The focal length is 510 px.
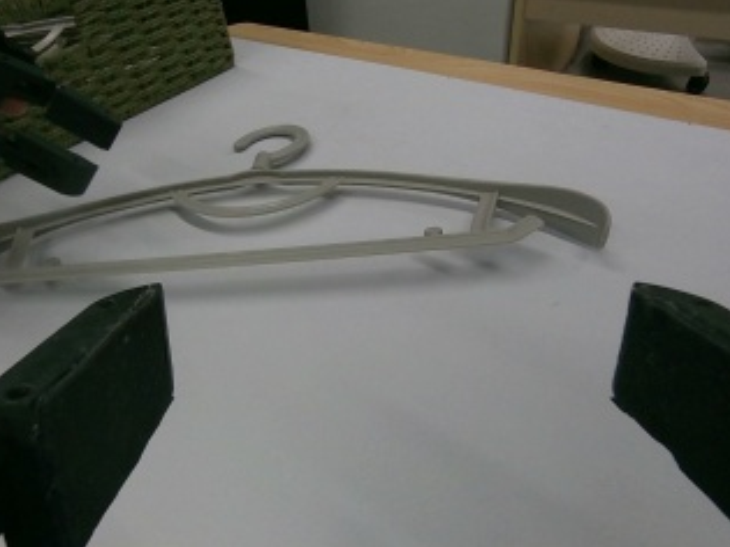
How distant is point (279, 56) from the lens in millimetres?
551

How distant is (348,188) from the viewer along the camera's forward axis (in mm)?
354

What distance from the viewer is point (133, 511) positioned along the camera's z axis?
7.83 inches

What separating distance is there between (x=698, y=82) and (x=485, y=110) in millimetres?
1628

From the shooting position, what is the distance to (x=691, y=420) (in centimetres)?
8.1

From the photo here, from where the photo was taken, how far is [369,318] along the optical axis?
265 mm

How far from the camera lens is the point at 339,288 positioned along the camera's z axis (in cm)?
28.3

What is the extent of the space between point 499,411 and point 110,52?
436 millimetres

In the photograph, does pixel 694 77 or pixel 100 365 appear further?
pixel 694 77

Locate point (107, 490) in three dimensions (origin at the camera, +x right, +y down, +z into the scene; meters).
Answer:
(-0.037, 0.031, 0.071)

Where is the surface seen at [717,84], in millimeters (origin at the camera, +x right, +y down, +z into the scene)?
(1136, -610, 1654)

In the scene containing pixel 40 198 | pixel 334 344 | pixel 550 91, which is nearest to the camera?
pixel 334 344

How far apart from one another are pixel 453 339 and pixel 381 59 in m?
0.41

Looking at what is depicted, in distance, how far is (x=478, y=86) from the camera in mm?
452

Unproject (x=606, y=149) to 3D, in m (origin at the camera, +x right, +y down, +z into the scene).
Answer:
(0.170, -0.088, 0.361)

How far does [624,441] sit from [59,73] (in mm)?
475

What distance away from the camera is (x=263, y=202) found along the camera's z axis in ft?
1.16

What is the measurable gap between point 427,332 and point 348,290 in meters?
0.05

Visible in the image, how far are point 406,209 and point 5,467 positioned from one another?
0.944 ft

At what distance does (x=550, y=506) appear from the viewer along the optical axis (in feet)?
0.62

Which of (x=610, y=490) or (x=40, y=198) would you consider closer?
(x=610, y=490)

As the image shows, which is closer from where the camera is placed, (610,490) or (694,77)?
(610,490)

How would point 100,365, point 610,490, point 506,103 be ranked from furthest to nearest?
point 506,103 > point 610,490 > point 100,365
